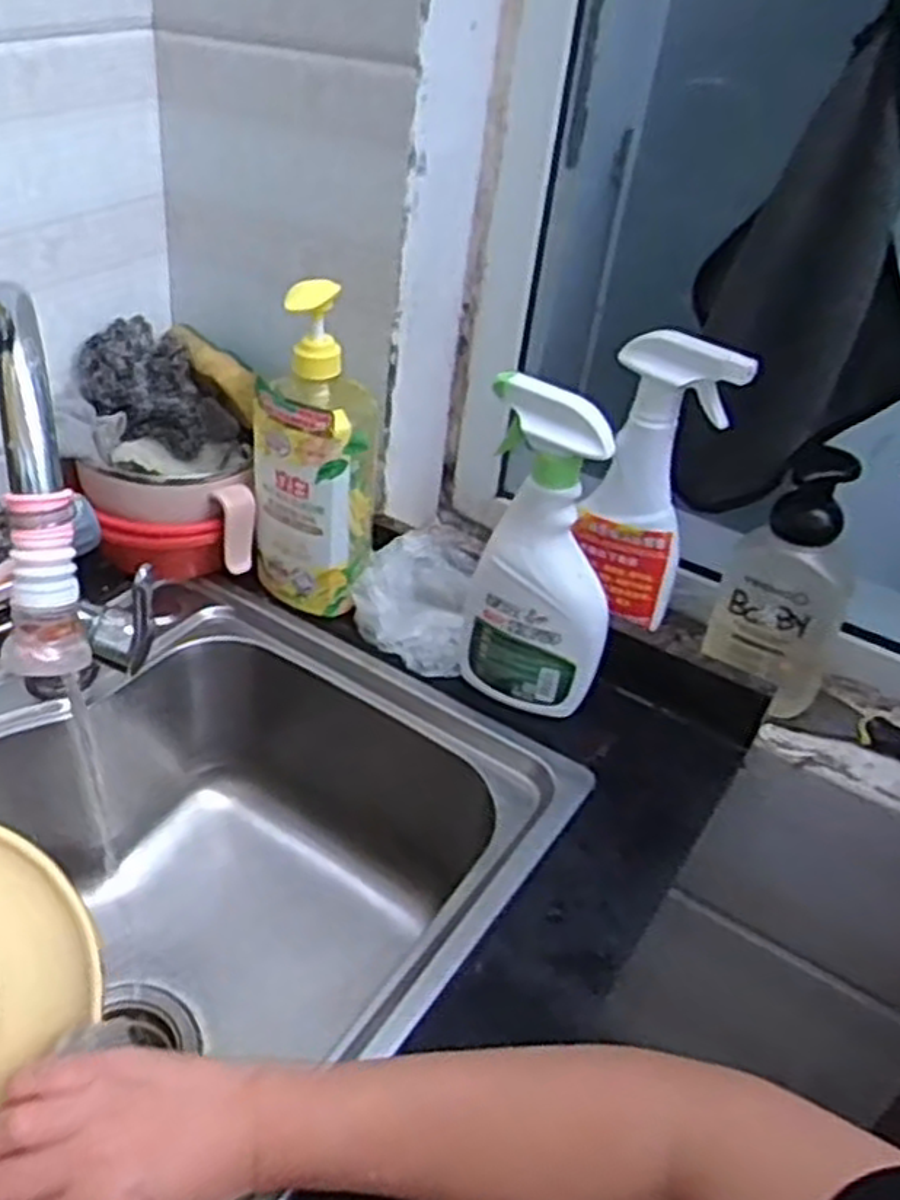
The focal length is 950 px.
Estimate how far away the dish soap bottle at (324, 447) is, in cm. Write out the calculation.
Opposite edges: (324, 279), (313, 616)
Physical span ≈ 26.7 cm
Span in pixels = √((324 - 313)² + (616 - 279)²) = 337 px
Depth = focal length × physical span / span in pixels = 950 × 26.7 / 337 = 75.3 cm
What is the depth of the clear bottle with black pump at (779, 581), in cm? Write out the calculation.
Opposite edges: (850, 454), (767, 717)
Physical span ≈ 20.4 cm
Span in pixels = √((850 - 767)² + (717 - 454)²) = 276 px
Depth = focal length × physical span / span in pixels = 950 × 20.4 / 276 = 70.2 cm
